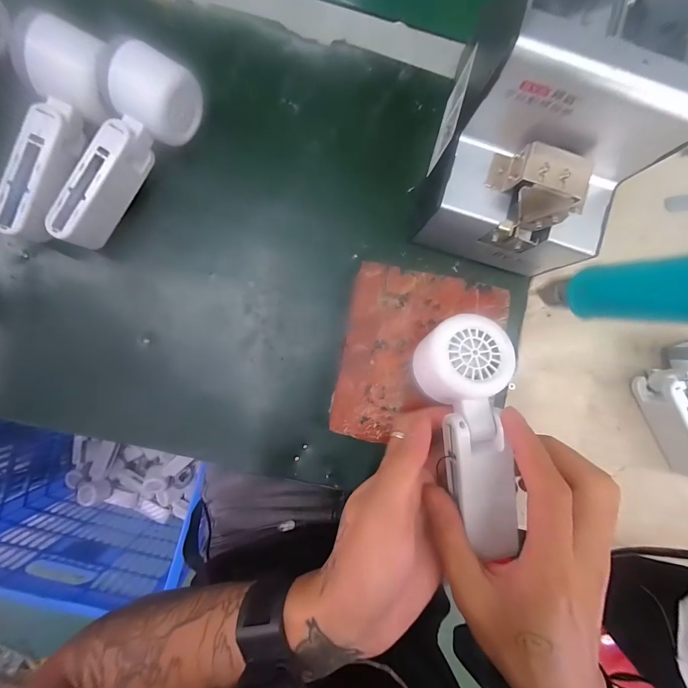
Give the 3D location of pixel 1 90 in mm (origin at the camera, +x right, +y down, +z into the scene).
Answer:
(-327, -241, 307)

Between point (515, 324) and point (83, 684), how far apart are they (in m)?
0.433

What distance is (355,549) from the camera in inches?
7.10

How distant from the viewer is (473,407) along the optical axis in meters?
0.215

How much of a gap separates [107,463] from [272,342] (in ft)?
2.509

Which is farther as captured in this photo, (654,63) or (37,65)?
(37,65)

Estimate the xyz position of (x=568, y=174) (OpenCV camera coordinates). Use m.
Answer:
(0.146, -0.110, 0.209)

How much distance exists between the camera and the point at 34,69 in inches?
9.34

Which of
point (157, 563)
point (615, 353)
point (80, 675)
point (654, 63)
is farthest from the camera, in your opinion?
point (157, 563)

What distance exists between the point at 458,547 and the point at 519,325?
0.205 meters

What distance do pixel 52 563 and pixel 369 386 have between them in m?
0.764

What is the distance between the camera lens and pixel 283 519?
0.397m

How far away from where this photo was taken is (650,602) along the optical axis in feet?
1.530

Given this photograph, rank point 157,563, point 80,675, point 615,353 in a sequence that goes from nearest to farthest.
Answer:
point 80,675 < point 615,353 < point 157,563

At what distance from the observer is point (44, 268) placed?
28.7cm

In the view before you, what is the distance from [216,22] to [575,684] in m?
0.557

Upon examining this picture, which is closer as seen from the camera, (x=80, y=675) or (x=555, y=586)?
(x=555, y=586)

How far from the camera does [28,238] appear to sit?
278mm

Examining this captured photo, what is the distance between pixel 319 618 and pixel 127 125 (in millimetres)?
368

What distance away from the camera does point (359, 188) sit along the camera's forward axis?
31.1cm

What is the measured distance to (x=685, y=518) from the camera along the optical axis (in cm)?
30.9

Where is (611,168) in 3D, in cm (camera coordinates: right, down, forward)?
(19.5, -12.8, 23.6)

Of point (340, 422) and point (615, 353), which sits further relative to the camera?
point (615, 353)
